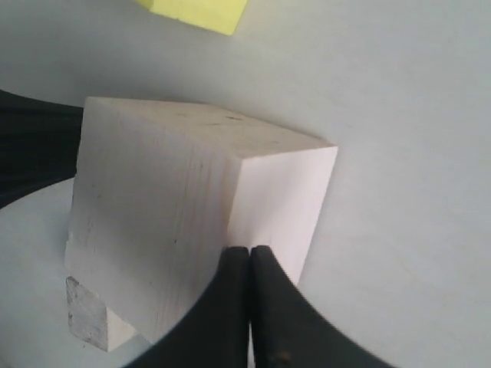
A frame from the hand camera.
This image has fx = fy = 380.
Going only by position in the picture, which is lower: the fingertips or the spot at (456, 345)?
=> In the picture, the spot at (456, 345) appears lower than the fingertips.
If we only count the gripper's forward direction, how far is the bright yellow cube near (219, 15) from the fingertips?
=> The axial distance from the jaws to the bright yellow cube near (219, 15) is 10.0 cm.
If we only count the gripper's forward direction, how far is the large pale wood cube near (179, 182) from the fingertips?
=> The axial distance from the jaws to the large pale wood cube near (179, 182) is 1.4 cm.
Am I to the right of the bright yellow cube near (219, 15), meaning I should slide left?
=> yes
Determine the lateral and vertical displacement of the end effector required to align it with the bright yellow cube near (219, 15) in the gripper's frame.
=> In the tool frame, pointing the fingers straight at the bright yellow cube near (219, 15) calls for a shift of 1.3 cm left and 7.9 cm up.
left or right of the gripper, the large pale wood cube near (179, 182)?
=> For alignment with the large pale wood cube near (179, 182), the direction of travel is left.
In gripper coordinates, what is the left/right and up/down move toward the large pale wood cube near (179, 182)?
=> The sideways and vertical offset from the gripper's axis to the large pale wood cube near (179, 182) is 2.2 cm left and 2.6 cm up.
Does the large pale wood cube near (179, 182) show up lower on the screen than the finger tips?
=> No.
